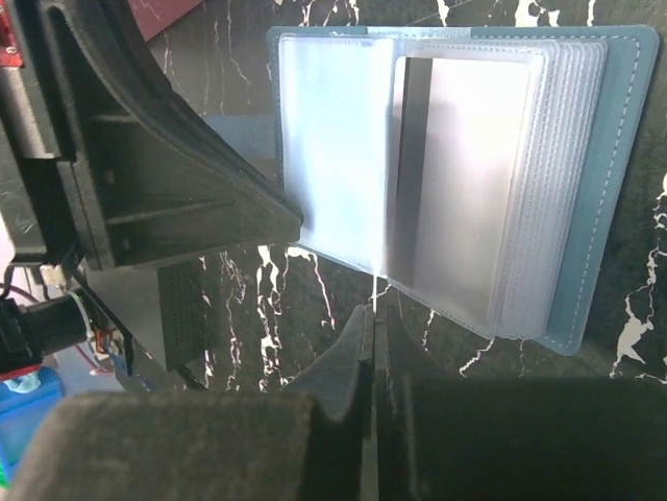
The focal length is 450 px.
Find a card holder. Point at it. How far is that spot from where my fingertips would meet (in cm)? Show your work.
Where the fingertips would meet: at (376, 313), depth ≈ 14.9 cm
Card holder: at (453, 129), depth ≈ 14.9 cm
Ahead = object depth − fingertip depth = 14.9 − 14.9 = 0.0 cm
Right of the fingertips ≈ 2.5 cm
Down from the fingertips ≈ -6.0 cm
Distance = √(ahead² + right² + down²) = √(0.0² + 2.5² + (-6.0)²) = 6.5 cm
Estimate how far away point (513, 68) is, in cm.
13.1
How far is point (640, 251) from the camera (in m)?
0.140
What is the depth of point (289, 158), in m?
0.218
